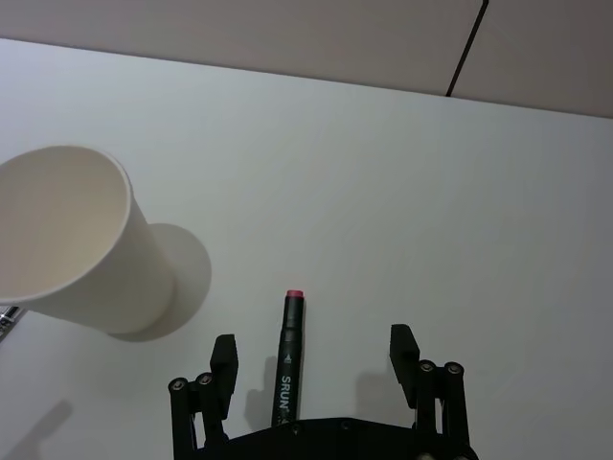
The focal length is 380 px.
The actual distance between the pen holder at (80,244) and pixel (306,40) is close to 261 mm.
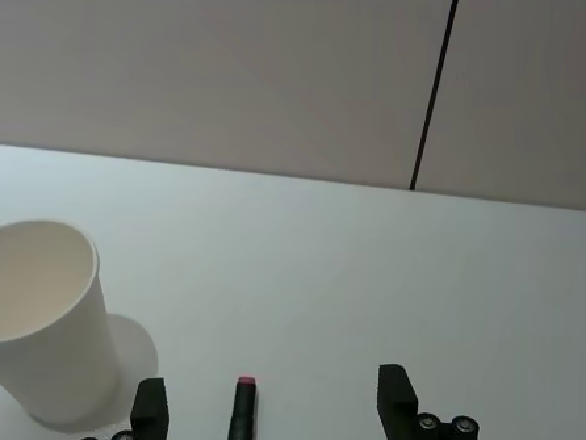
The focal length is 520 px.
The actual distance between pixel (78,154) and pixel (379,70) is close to 318 mm.
